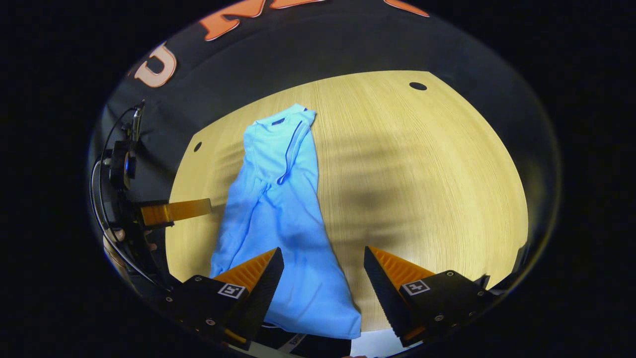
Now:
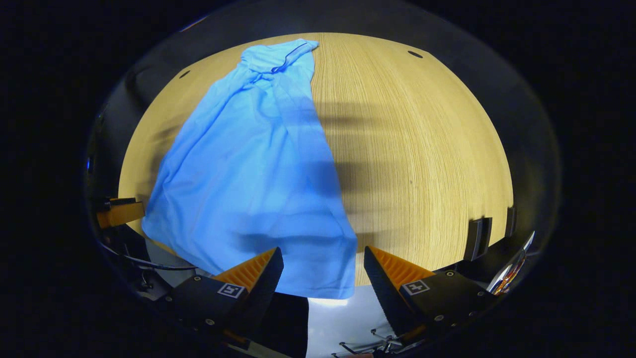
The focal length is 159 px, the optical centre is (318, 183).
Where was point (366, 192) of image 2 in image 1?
[368, 292]
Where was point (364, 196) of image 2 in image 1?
[367, 295]
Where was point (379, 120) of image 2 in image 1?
[384, 225]
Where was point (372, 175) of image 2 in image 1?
hidden
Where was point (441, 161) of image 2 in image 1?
[443, 252]
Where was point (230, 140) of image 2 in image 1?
hidden
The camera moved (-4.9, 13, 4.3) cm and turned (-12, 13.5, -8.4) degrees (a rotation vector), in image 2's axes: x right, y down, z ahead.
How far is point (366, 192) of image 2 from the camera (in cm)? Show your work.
Same point in image 1: (368, 292)
Lens distortion: too large to triangulate
Depth by eye ≈ 16.7 cm
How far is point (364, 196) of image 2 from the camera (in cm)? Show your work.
Same point in image 1: (367, 295)
Lens distortion: too large to triangulate
Depth by eye ≈ 16.6 cm
